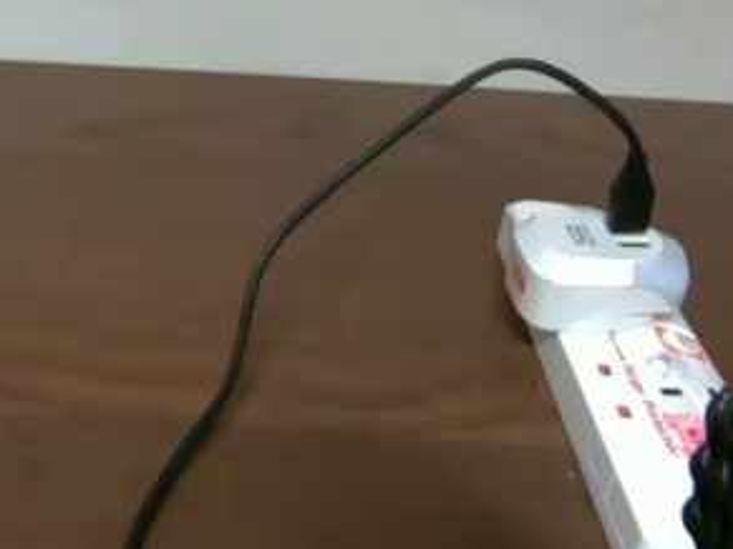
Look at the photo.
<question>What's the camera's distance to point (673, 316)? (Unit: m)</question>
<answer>0.360 meters.</answer>
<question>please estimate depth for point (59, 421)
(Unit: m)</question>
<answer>0.311 meters.</answer>
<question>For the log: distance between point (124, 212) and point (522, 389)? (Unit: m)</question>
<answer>0.225 meters.</answer>
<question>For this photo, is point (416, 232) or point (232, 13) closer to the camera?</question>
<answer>Point (416, 232).</answer>
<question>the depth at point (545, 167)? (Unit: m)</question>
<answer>0.525 meters.</answer>
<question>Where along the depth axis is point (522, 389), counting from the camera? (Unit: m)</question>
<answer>0.359 meters.</answer>
